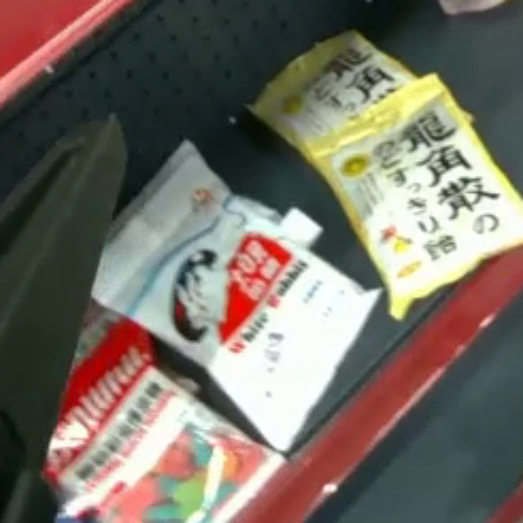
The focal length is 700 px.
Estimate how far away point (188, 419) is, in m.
0.515
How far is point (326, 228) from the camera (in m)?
0.599
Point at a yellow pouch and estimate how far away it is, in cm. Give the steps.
Position in the image: (439, 213)
Endpoints: (356, 228), (485, 153)
Size in the image = sqrt((485 - 356)**2 + (228 - 153)**2) = 149 px
Physical size ~ 12.1 cm
Distance from the camera = focal length * physical size / size in the image = 700 * 12.1 / 149 = 56.8 cm
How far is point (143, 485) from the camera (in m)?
0.504
